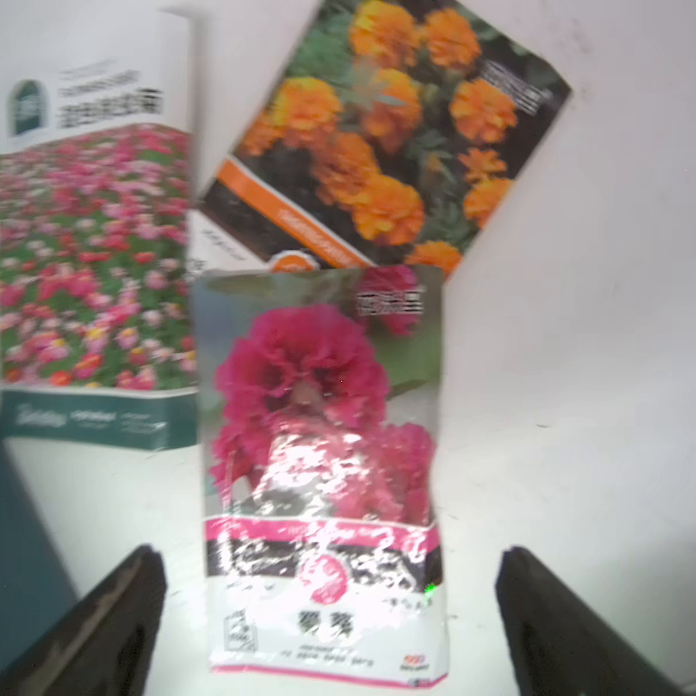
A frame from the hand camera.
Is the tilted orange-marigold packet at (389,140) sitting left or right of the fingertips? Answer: right
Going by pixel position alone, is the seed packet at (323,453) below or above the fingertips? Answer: above
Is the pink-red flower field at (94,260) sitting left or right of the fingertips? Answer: left
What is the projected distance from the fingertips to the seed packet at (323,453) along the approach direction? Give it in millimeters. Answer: 73
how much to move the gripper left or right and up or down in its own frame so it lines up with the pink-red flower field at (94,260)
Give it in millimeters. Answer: 102 to the left, 42 up
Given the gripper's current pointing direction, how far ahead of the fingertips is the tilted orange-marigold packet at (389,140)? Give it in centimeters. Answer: 12.1
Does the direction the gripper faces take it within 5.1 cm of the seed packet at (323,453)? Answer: yes
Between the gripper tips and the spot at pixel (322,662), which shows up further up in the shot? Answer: the gripper tips
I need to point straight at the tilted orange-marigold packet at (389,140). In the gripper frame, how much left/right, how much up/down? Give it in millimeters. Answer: 28 to the right, 87 up
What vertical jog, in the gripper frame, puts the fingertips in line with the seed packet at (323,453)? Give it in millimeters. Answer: 29 down
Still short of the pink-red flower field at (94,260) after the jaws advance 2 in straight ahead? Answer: yes
